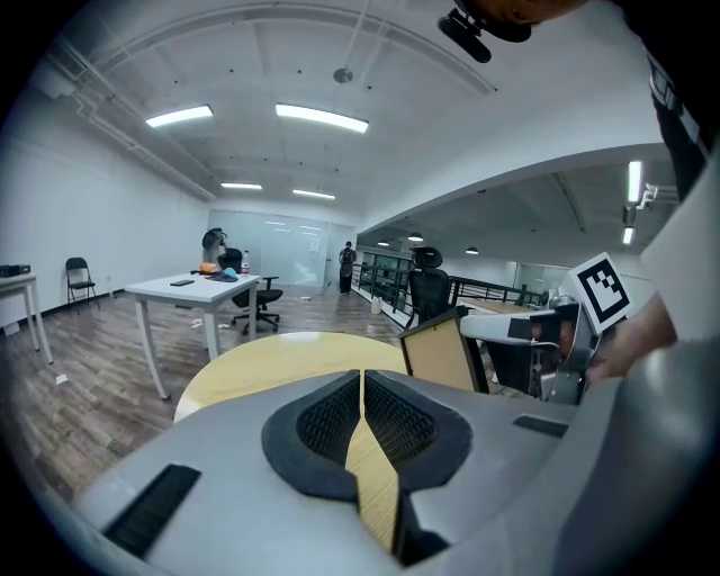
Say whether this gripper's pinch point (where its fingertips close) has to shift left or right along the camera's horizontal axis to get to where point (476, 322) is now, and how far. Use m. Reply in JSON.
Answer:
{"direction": "right", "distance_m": 0.115}

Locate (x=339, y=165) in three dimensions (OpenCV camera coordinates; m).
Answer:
(-0.649, -3.464, 4.222)

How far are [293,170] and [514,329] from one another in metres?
6.05

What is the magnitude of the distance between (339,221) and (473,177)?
493.5cm

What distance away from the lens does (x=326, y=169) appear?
442.6cm

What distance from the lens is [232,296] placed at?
0.92m

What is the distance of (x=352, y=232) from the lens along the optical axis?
6125mm

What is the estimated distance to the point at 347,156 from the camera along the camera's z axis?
3741mm

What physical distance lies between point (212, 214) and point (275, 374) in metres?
7.08

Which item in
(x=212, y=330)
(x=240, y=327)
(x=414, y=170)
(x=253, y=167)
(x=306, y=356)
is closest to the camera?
(x=306, y=356)

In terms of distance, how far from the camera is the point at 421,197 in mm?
2648

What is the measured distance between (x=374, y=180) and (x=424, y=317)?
16.716ft

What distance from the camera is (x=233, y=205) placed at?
4732 mm

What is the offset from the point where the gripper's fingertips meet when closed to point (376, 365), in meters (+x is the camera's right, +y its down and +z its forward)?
(0.033, 0.168, 0.349)

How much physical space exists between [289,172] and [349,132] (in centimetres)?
264.0

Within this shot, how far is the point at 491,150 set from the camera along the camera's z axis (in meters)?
1.34

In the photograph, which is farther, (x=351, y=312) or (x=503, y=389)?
(x=351, y=312)

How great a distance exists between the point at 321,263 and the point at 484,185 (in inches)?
205.54

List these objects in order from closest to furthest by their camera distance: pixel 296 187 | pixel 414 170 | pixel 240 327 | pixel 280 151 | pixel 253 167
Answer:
pixel 240 327, pixel 414 170, pixel 280 151, pixel 253 167, pixel 296 187

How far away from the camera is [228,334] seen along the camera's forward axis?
1.70 metres

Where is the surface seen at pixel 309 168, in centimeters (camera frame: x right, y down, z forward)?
(-156.9, -360.7, 440.7)

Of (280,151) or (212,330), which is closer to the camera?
(212,330)

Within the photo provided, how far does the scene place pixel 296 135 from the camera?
2.93m

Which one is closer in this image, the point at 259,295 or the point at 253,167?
the point at 259,295

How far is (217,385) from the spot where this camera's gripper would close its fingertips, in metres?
0.37

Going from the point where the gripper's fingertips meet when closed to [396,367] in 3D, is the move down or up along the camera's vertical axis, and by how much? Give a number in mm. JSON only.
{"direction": "down", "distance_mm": 177}

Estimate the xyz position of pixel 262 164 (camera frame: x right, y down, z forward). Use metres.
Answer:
(-2.995, -3.711, 4.053)
